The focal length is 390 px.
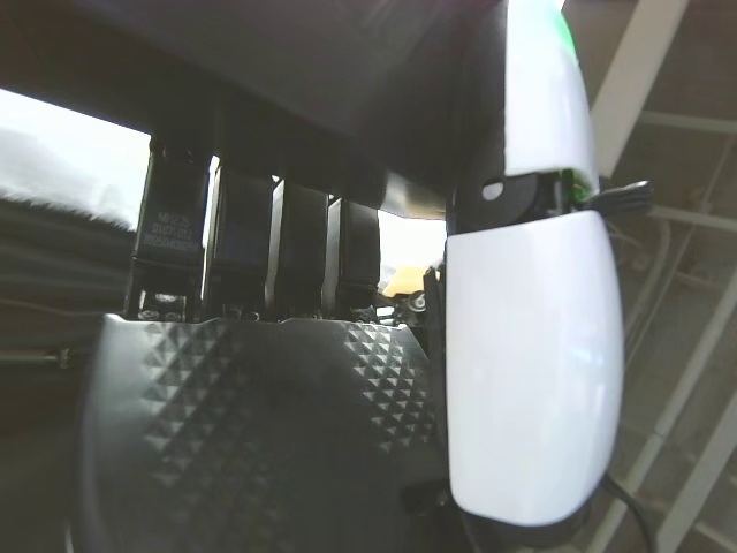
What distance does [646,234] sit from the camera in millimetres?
2194

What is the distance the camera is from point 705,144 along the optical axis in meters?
1.993

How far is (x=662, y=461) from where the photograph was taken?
6.661 feet

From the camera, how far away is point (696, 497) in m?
1.886

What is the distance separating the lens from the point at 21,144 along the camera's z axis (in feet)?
0.853

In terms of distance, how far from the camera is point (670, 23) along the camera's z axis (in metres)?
1.679

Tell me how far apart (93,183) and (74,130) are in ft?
0.138

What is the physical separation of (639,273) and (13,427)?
273.1 cm

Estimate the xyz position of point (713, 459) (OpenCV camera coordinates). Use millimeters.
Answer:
(1675, 780, 1863)

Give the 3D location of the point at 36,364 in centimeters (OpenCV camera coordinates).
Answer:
(-39.6, 7.0, 42.8)

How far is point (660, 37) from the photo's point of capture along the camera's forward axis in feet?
5.590

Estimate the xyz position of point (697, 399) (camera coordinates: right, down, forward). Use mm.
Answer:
(1651, 496, 1946)

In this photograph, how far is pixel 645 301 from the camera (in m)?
2.276

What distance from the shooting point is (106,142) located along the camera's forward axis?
0.294 m
